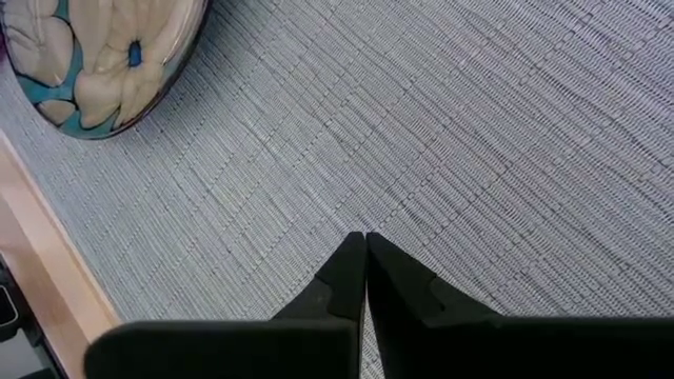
Ranking point (76, 106) and point (190, 19) by depth, the farther comes out as point (76, 106).
Of point (367, 119) and point (212, 231), the one farther from the camera is point (212, 231).
Looking through the camera, point (563, 258) is about 135 mm away.
Straight-line distance, point (76, 106) to point (483, 50): 254 mm.
Of point (361, 45) and point (483, 50), the one farther from the camera is point (361, 45).
Point (190, 19) and point (563, 258) are 221 mm apart.
Going straight from point (361, 45) to point (367, 119) covers 35 mm.
